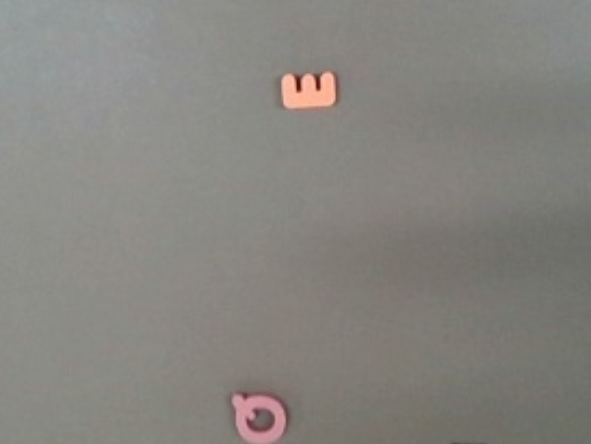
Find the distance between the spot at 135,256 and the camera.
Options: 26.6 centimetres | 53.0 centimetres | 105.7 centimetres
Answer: 53.0 centimetres
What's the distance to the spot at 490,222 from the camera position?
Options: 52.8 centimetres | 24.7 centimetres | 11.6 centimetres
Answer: 52.8 centimetres
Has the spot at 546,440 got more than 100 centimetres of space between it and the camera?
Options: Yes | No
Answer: No
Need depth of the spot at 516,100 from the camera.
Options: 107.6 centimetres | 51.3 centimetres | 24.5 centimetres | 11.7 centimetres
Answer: 51.3 centimetres
